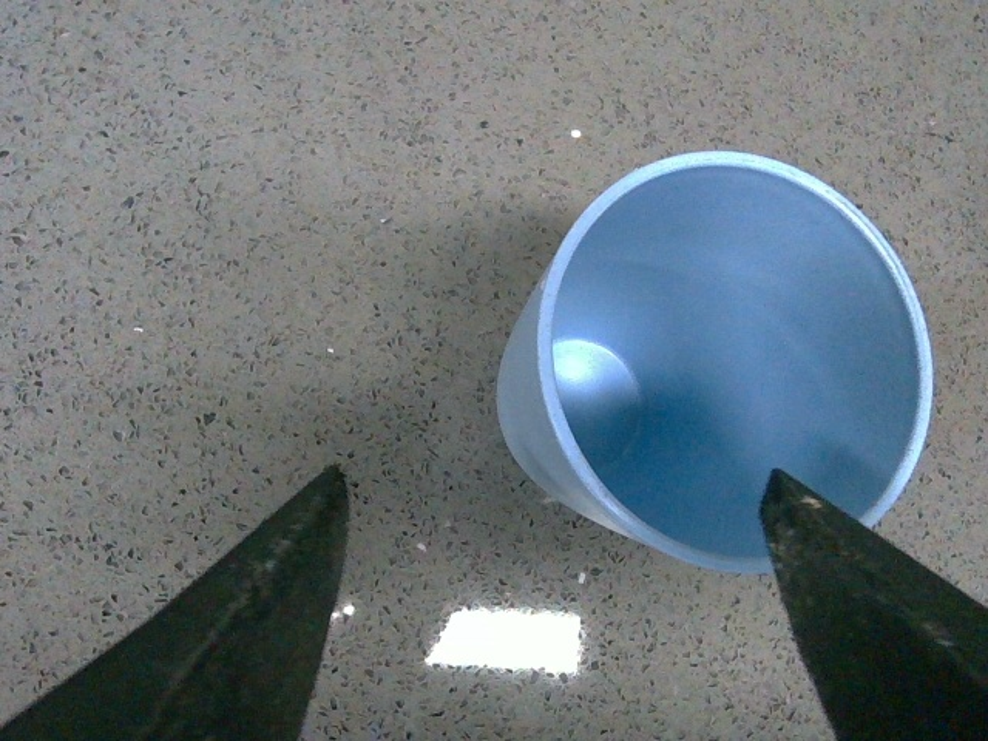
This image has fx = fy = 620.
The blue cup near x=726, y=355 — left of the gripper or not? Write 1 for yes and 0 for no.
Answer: 0
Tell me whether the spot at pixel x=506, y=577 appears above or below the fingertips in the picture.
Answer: below
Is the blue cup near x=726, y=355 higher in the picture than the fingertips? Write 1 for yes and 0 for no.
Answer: 1
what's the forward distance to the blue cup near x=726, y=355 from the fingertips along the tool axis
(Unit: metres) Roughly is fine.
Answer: 0.07
